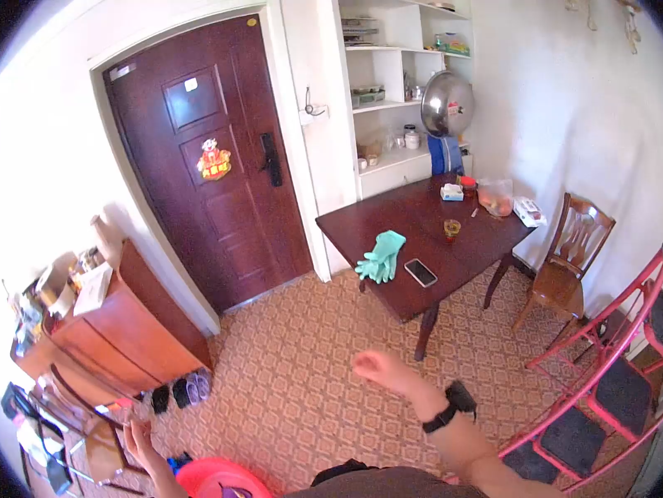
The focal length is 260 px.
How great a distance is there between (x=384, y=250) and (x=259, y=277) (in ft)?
4.356

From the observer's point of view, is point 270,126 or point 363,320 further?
point 363,320

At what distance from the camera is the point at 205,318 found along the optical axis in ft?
6.136

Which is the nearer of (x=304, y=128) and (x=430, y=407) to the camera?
(x=430, y=407)

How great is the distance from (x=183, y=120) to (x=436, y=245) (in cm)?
157.6

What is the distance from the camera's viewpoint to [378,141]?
1.864m

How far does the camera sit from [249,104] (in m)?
1.332

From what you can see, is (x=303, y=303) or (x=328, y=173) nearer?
(x=328, y=173)

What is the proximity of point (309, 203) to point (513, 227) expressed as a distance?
1.405 m

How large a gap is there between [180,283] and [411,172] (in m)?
1.898

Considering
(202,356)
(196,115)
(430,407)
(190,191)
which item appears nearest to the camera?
(430,407)

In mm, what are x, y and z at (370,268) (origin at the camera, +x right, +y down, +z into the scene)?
(168, 83, 1107)

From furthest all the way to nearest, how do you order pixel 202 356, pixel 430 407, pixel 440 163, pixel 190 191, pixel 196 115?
1. pixel 440 163
2. pixel 202 356
3. pixel 190 191
4. pixel 196 115
5. pixel 430 407

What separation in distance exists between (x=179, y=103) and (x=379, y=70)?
4.364 feet

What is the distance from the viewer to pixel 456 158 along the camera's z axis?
2.014 metres

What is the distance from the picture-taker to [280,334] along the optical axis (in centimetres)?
186.2

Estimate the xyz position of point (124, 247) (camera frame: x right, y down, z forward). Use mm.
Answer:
(-1133, -18, 1057)

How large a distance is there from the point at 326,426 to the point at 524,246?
2.220m

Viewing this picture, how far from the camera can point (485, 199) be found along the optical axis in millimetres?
1492

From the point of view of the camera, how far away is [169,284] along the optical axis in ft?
4.858

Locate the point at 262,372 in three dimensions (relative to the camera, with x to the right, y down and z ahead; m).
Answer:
(-0.497, 0.879, 1.628)

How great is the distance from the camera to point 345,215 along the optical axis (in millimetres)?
1532

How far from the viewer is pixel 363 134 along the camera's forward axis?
76.91 inches
